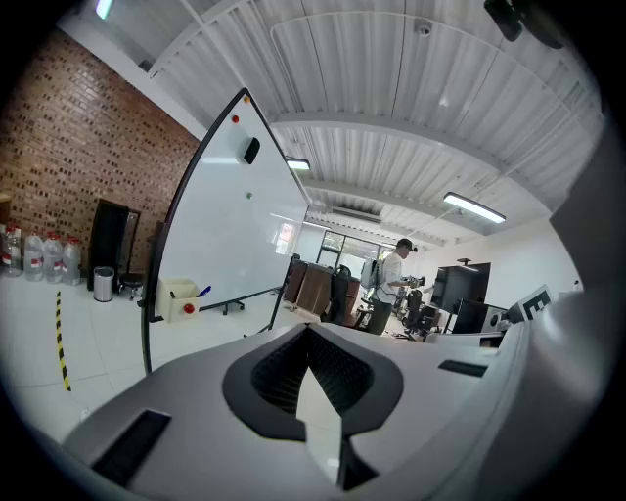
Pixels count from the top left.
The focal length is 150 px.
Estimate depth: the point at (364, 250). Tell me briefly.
5.05 metres.
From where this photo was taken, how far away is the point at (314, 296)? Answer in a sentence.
It's about 2.74 metres away.
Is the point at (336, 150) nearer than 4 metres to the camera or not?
yep
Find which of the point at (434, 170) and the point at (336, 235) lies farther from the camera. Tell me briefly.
Farther: the point at (336, 235)
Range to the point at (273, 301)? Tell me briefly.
3.17 metres from the camera.
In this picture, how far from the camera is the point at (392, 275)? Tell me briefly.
Roughly 1.71 metres from the viewpoint.
